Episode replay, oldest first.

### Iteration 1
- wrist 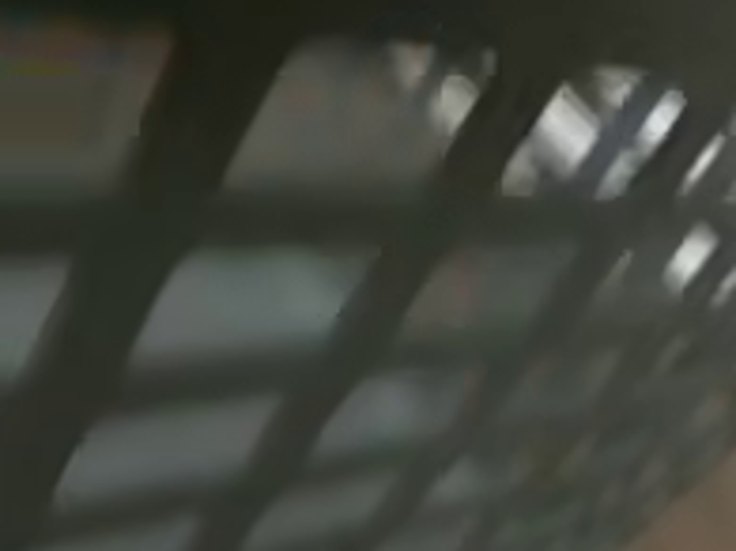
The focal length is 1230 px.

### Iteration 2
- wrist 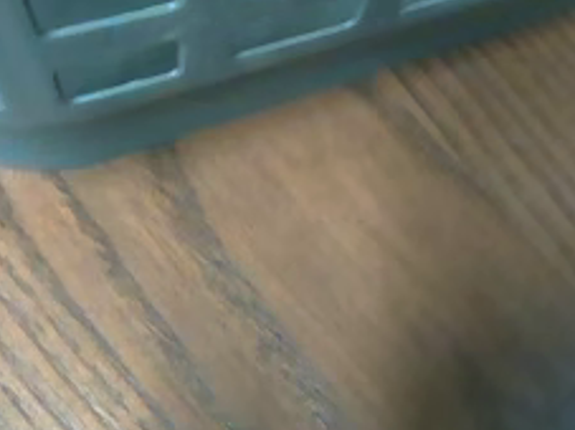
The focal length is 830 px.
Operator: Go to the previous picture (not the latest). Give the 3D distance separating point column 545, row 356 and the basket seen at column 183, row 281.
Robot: 81mm.
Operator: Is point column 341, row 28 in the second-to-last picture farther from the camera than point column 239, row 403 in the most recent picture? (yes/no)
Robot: No.

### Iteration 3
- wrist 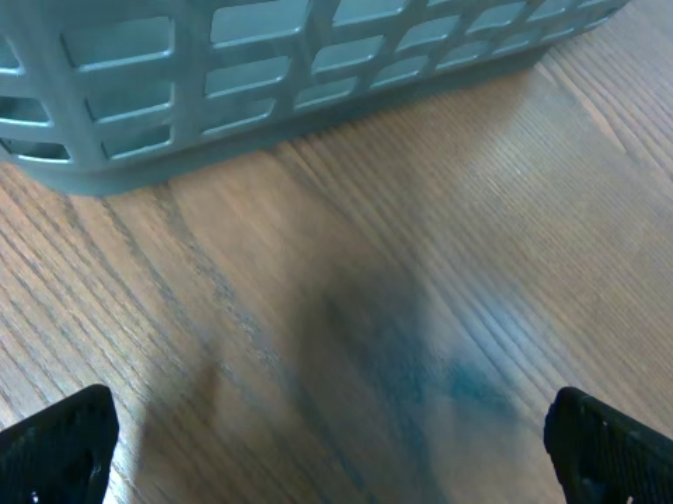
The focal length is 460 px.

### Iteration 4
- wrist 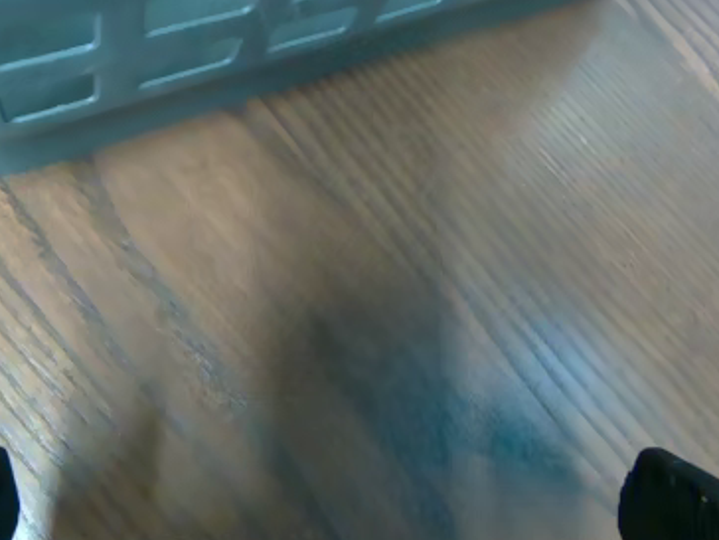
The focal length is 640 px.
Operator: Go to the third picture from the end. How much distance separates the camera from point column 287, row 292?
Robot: 196mm.
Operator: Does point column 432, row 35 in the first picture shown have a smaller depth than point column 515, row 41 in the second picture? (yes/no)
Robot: Yes.
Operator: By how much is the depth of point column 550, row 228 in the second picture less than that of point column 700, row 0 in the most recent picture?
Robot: 112mm.
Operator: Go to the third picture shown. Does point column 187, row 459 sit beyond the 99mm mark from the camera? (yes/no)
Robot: Yes.
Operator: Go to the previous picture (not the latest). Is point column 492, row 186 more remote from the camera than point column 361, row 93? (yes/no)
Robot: Yes.
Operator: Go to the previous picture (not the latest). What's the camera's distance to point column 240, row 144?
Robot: 197mm.
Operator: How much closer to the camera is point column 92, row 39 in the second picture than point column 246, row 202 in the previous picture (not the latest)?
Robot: 55mm.
